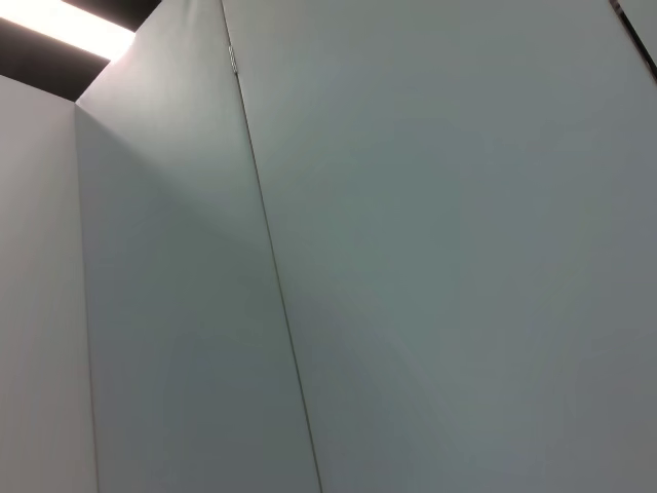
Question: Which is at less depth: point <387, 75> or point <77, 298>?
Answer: Point <387, 75>

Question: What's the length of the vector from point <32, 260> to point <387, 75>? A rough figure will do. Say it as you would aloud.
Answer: Twenty-four inches

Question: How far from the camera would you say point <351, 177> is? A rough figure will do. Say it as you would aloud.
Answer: Twenty-four inches

